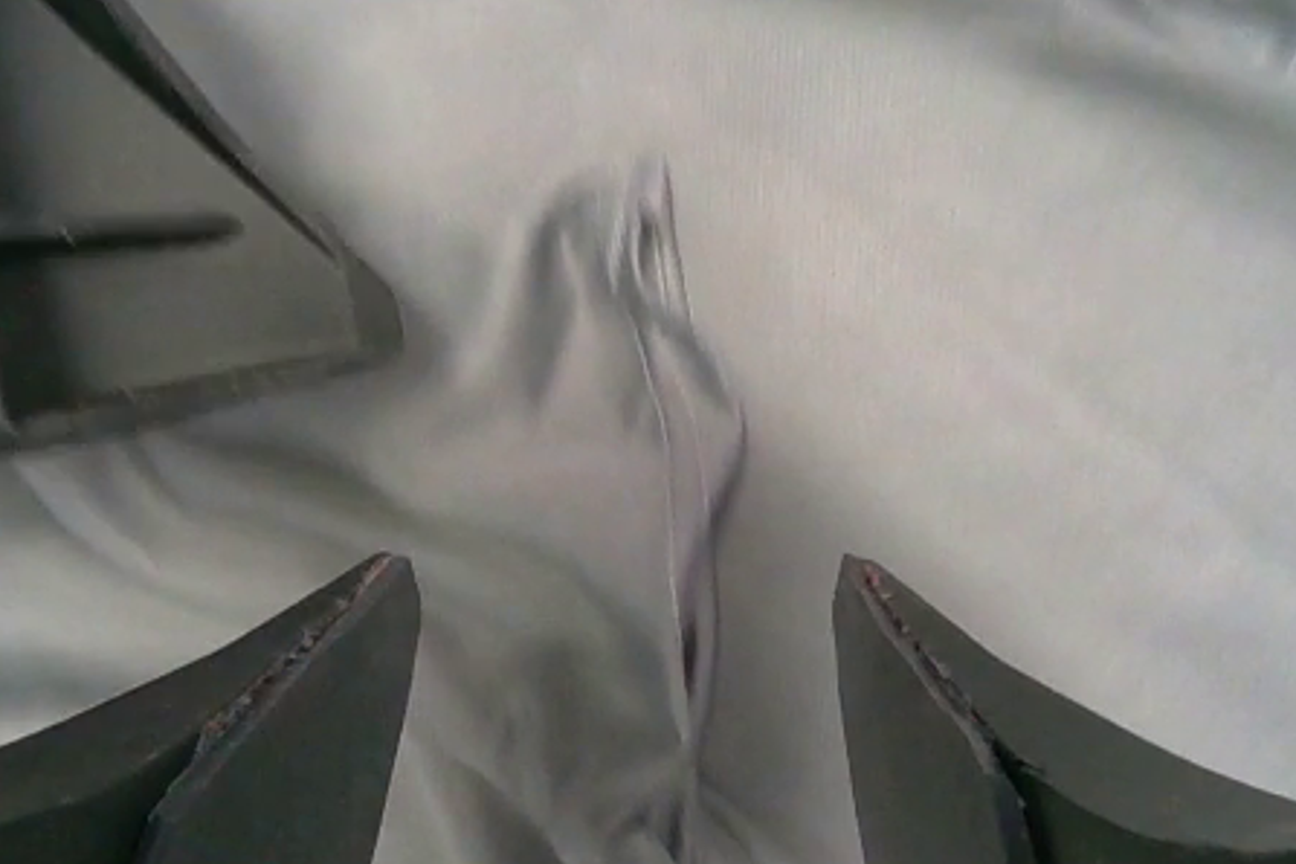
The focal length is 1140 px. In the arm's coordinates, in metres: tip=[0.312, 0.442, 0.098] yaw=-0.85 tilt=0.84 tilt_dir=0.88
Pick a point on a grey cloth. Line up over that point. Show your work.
Grey cloth: at (688, 471)
Where the gripper would land: (706, 523)
Gap right in the picture ≈ -0.004 m
Gap up in the picture ≈ 0.010 m
Picture right, in the arm's axes = (cos(yaw), sin(yaw)) = (cos(-0.85), sin(-0.85)) = (0.660, -0.751)
Picture up, in the arm's axes = (-sin(yaw), cos(yaw)) = (0.751, 0.660)
Move = gap right · picture right + gap up · picture up = -0.004 · (0.660, -0.751) + 0.010 · (0.751, 0.660) = (0.005, 0.010) m
Target = tip + move = (0.312, 0.442) + (0.005, 0.010) = (0.317, 0.452) m
Length of the move = √(0.005² + 0.010²) = 0.011 m
Lined up before the move (within 0.02 m)? 0.011 < 0.02, so yes
